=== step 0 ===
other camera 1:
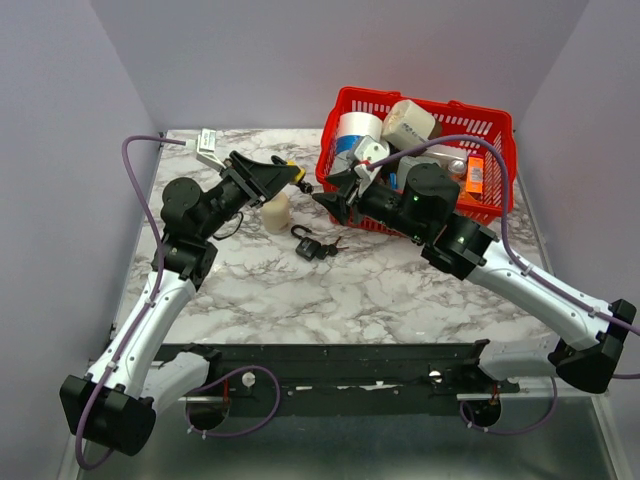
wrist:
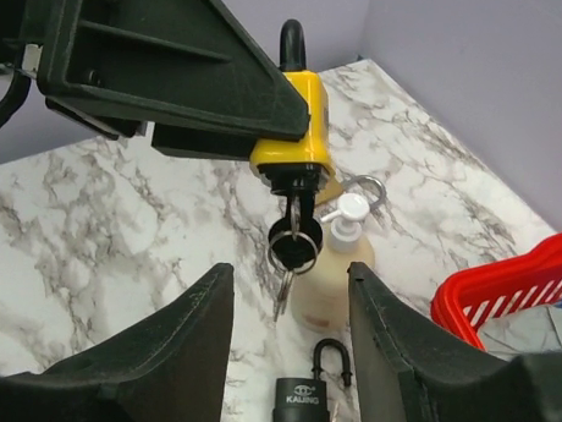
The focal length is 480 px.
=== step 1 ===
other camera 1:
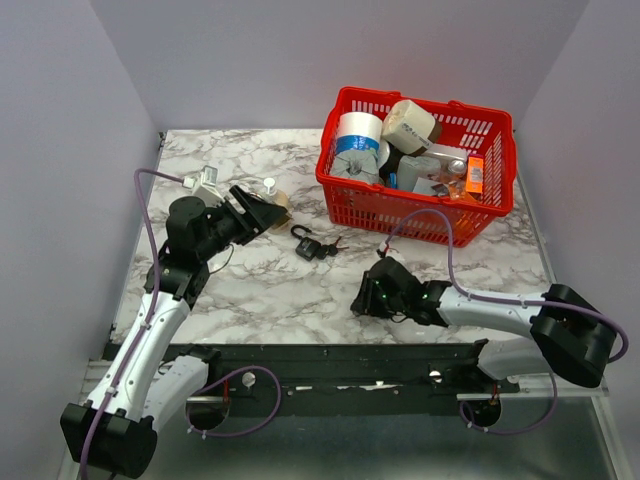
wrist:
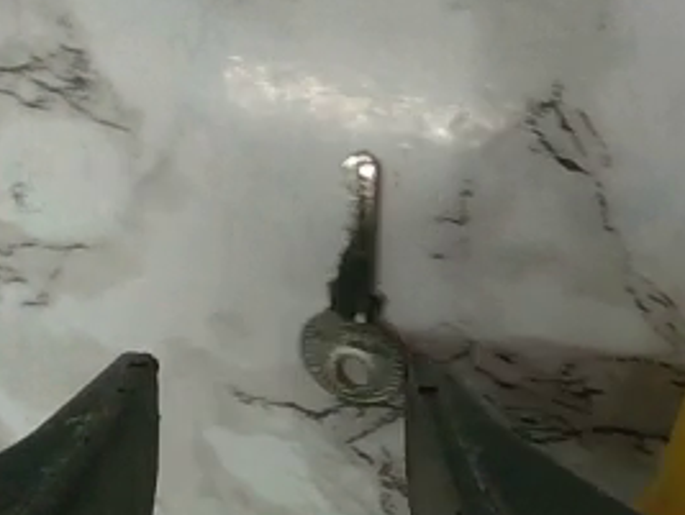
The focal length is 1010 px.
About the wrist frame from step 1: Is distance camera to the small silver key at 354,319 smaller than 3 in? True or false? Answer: false
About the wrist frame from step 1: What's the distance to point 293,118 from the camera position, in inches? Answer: approx. 6.4 in
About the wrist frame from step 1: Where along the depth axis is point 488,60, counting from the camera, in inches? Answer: approx. 5.7 in
